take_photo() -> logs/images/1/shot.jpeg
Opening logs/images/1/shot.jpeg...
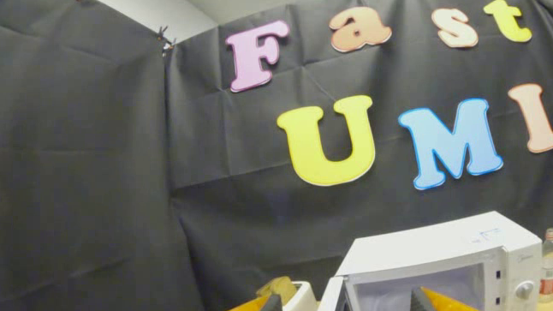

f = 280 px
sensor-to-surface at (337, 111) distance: 1005 mm.
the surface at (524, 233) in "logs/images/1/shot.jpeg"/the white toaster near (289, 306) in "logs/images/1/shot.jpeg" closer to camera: The surface at (524, 233) in "logs/images/1/shot.jpeg".
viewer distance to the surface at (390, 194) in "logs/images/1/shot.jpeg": 881 mm.
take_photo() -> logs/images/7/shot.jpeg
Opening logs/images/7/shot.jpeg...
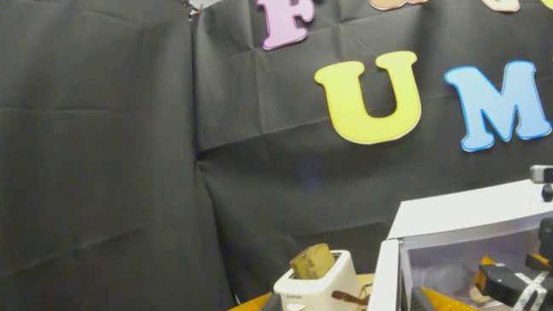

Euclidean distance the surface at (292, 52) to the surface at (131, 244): 928 mm.
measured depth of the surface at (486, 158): 682 mm.
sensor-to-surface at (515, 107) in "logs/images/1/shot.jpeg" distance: 763 mm.
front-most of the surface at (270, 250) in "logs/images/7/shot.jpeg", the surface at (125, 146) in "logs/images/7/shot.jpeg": The surface at (125, 146) in "logs/images/7/shot.jpeg".
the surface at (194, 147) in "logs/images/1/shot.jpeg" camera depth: 1086 mm.
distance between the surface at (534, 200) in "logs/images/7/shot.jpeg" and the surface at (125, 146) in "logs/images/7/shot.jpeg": 1058 mm.
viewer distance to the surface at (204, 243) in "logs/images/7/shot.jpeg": 890 mm.
